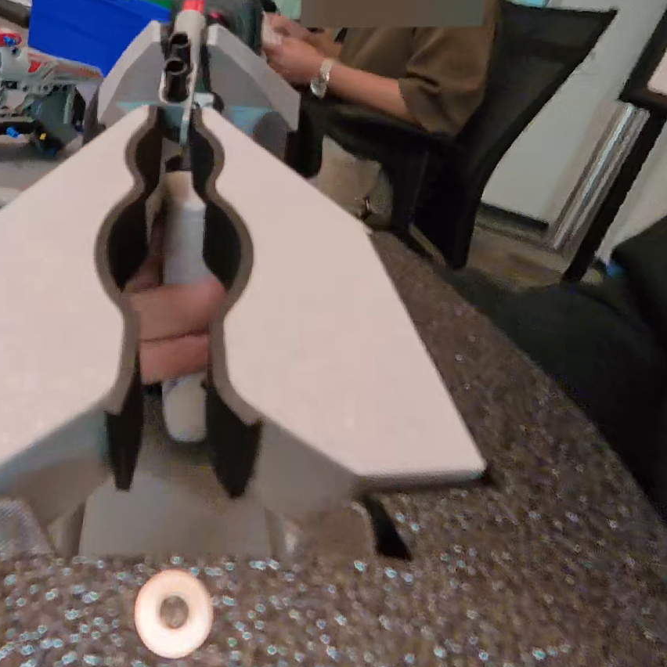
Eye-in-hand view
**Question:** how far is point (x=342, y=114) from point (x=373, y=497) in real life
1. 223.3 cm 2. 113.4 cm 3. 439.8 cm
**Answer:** 2

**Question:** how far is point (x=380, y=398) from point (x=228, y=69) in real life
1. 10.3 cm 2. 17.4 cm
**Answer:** 1

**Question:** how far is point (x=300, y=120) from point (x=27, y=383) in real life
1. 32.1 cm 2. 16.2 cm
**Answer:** 2

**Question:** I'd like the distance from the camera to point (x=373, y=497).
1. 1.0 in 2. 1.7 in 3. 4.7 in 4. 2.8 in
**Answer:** 4

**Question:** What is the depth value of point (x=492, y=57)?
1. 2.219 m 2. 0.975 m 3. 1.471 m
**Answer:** 3

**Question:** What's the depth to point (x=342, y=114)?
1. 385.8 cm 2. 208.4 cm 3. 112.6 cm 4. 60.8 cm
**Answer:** 3

